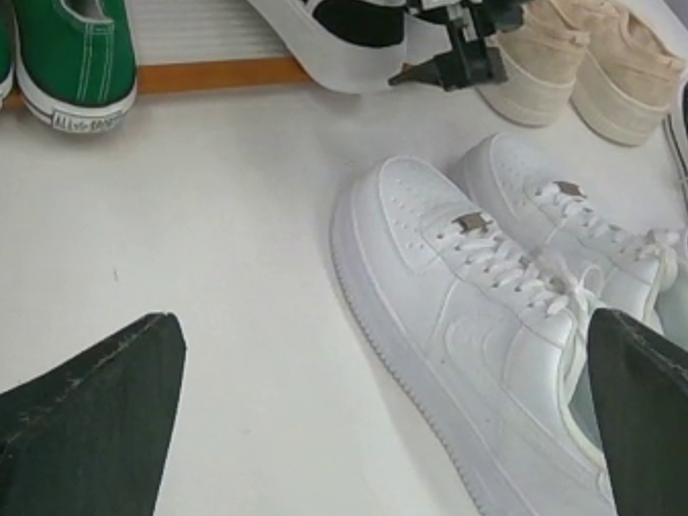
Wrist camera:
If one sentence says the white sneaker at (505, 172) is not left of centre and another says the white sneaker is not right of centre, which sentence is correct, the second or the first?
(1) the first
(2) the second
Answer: 1
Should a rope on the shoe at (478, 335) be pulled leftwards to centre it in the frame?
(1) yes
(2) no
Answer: 1
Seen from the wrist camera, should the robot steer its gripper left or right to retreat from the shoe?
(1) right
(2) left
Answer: 2
